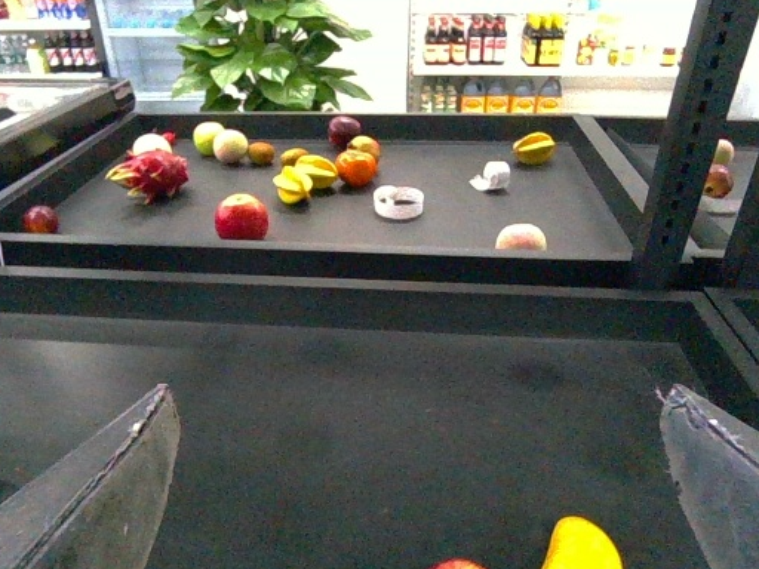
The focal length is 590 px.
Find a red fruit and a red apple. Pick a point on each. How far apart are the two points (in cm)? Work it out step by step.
Red fruit: pixel (154, 174), depth ≈ 121.4 cm
Red apple: pixel (240, 214), depth ≈ 103.7 cm
Gap across the image ≈ 23.5 cm
Depth gap = 121.4 − 103.7 = 17.7 cm
Distance = √(gap across the image² + depth gap²) = √(23.5² + 17.7²) = 29.4 cm
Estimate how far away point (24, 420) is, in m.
0.693
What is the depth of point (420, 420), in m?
0.688
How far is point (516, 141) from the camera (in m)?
1.501
